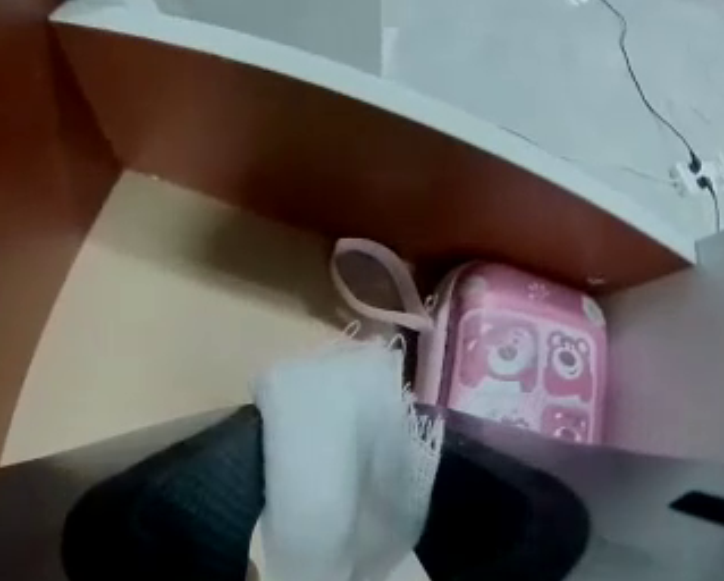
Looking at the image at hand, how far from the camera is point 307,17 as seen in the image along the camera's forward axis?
0.546 meters

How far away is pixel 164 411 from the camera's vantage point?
6.39 inches

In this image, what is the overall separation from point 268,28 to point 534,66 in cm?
84.1

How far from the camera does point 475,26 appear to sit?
0.971 meters

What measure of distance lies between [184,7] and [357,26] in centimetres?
39.6

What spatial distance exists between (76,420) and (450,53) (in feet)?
3.963

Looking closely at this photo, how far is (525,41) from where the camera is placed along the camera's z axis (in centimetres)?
95.0

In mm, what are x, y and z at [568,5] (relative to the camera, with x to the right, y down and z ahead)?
(906, -1133, 1039)

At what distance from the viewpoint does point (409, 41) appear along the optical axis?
3.052 feet

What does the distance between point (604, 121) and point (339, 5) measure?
32.66 inches

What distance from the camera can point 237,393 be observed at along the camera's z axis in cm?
17.3

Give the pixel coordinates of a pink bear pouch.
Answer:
(525, 359)

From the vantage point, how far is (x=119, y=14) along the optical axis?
7.8 centimetres

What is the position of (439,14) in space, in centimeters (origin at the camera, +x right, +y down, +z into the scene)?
(30.6, -96.8, 98.6)

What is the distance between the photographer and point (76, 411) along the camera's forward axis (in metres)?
0.147
